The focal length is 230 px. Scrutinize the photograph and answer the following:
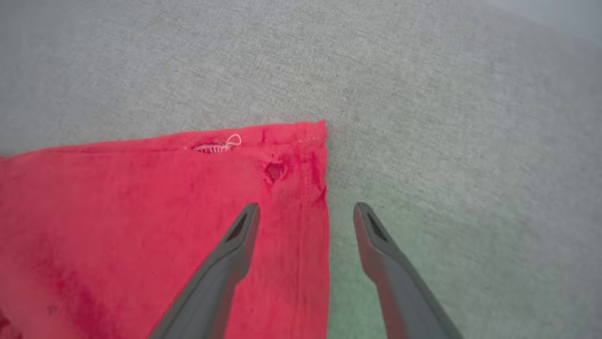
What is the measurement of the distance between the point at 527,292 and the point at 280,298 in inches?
5.55

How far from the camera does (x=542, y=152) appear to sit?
0.467ft

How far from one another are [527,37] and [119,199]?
30.7 cm

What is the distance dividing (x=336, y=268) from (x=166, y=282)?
10.0cm

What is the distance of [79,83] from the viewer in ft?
0.570

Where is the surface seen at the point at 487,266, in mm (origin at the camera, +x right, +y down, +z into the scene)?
(107, 56, 129)

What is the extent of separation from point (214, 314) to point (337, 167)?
103mm

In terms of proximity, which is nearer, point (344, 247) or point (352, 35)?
point (344, 247)

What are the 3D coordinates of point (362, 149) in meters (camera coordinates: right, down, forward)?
(0.040, -0.012, 0.147)

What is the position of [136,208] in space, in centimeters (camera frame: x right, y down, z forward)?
(-10.3, 2.5, 14.6)

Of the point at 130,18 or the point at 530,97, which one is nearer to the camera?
the point at 530,97

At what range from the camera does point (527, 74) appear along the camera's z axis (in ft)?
0.507

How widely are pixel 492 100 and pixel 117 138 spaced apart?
10.14 inches

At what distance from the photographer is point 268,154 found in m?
0.146

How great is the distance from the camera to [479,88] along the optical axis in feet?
0.502

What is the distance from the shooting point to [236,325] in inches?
5.00

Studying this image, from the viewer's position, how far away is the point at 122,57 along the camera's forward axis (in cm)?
17.6

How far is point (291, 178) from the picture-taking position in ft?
0.464

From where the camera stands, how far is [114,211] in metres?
0.146

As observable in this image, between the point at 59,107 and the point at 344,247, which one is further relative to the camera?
the point at 59,107

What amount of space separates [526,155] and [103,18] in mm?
335
